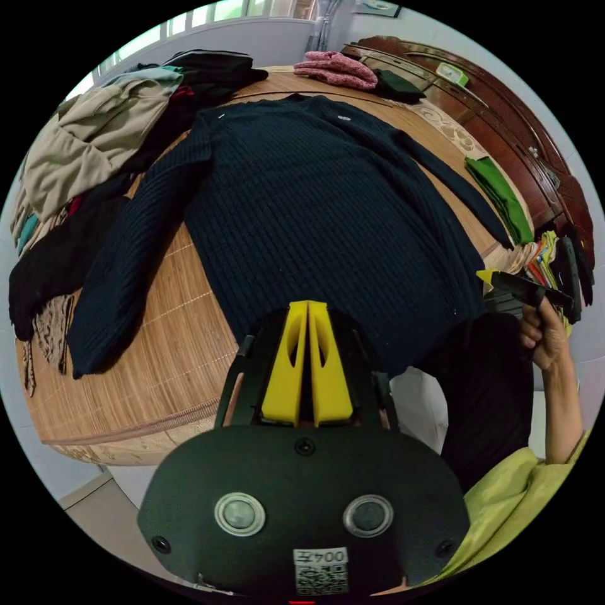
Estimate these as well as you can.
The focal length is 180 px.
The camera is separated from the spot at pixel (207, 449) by 42 millimeters.
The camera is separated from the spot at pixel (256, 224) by 225 millimeters.
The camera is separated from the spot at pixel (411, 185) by 274 millimeters.
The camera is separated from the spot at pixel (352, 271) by 226 millimeters.
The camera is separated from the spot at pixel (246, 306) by 200 millimeters.
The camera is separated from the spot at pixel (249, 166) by 249 millimeters.
